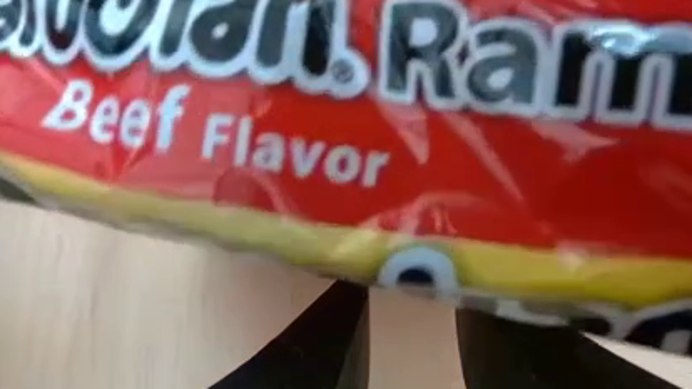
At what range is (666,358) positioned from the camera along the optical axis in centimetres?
13.5

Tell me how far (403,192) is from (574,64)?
19 mm

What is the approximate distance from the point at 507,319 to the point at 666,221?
3.7 centimetres

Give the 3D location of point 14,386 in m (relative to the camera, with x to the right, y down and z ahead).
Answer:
(-0.089, 0.051, 0.147)

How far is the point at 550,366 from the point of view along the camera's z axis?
6.6 centimetres

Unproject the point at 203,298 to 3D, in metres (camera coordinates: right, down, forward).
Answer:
(-0.040, 0.029, 0.153)

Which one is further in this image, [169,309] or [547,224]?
[169,309]

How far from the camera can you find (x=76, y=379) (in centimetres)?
14.7

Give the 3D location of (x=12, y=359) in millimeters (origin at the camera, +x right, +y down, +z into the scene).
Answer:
(-91, 45, 150)

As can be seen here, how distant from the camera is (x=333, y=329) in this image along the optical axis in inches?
3.01

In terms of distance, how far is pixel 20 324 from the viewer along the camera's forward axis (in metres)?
0.154

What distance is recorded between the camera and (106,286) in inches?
6.18

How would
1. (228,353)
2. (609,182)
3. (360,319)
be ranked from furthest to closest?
(228,353), (360,319), (609,182)

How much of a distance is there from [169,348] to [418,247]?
0.388 ft

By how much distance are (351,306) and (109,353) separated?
9.4cm

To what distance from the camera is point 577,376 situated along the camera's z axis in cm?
6.3

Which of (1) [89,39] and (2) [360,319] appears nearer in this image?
(1) [89,39]

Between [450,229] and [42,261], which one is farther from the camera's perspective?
[42,261]

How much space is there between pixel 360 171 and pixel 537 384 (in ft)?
0.126

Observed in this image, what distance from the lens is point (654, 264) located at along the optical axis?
47 mm

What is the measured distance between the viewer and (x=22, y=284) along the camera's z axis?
6.25 inches

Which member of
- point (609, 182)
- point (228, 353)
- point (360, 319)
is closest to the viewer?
point (609, 182)

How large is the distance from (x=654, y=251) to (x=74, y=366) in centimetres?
14.9
